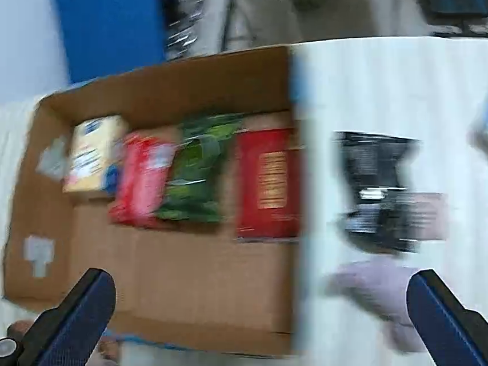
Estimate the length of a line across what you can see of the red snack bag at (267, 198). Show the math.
Actual size ≈ 11.2 cm
Edge pixels: (267, 130), (268, 238)
Size in pixels = sqrt((268 - 267)^2 + (238 - 130)^2) = 108 px
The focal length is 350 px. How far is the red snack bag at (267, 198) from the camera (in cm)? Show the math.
Depth = focal length * actual size / size in pixels = 350 * 11.2 / 108 = 36.3 cm
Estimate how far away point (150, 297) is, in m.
0.361
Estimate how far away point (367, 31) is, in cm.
120.3
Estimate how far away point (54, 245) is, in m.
0.386
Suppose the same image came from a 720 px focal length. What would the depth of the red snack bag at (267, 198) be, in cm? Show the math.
Depth = focal length * actual size / size in pixels = 720 * 11.2 / 108 = 74.7 cm
